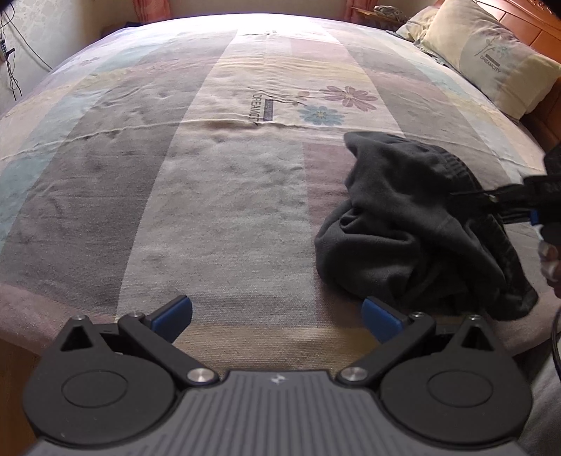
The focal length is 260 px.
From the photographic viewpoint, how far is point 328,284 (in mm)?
219

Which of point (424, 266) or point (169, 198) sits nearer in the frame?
point (424, 266)

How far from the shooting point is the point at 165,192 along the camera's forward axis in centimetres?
26.4

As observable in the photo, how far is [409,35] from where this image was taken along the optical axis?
40.68 inches

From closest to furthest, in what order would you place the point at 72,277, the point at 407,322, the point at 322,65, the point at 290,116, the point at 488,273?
1. the point at 407,322
2. the point at 488,273
3. the point at 72,277
4. the point at 290,116
5. the point at 322,65

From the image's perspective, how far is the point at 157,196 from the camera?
0.260 meters

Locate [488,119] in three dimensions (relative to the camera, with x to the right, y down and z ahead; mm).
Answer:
(587, -325, 493)

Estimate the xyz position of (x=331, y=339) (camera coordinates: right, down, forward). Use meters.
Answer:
(0.043, 0.082, 0.194)

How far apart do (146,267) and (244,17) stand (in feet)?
4.329

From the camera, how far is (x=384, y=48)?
736 millimetres

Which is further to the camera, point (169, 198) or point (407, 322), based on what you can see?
point (169, 198)

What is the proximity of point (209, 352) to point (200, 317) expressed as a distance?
30 millimetres

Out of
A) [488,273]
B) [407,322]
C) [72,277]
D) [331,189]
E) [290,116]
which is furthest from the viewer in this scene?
[290,116]

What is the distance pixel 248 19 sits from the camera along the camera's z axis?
0.881 meters

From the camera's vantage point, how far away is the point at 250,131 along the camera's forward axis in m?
0.332

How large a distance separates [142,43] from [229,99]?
0.694 m

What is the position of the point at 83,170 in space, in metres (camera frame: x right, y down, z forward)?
(-0.268, -0.092, 0.280)

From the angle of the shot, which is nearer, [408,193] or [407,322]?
[407,322]

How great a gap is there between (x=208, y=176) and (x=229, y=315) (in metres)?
0.156

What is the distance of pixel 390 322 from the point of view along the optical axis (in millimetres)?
105

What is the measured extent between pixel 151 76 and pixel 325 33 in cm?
70.3

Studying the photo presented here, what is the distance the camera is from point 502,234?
0.525 feet

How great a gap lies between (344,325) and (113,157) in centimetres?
34.3
